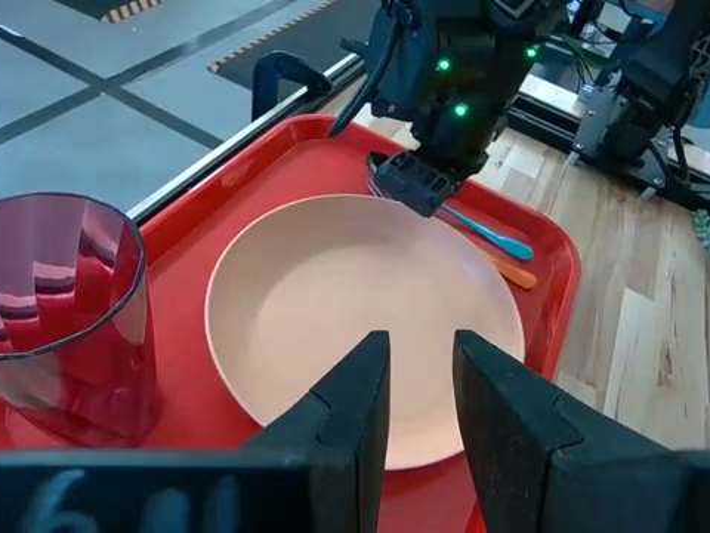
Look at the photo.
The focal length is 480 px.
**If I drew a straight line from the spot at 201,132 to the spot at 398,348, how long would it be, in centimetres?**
About 176.0 cm apart.

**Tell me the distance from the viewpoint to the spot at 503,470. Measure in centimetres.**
Estimated at 7.3 cm.

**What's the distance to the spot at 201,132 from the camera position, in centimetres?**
Depth: 192.5 cm.

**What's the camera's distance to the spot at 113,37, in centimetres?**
About 227.2 cm from the camera.

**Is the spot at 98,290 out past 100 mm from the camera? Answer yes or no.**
Yes

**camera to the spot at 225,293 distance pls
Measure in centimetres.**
That's 37.7 cm.

